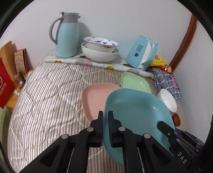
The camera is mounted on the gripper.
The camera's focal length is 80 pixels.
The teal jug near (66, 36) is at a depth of 27.3 cm.
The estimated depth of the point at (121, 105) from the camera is 15.6 cm.
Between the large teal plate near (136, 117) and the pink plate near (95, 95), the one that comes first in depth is the large teal plate.
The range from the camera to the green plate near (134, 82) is 36.0 cm.
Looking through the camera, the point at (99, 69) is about 36.0 cm away.
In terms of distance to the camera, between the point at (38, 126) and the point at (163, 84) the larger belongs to the point at (163, 84).
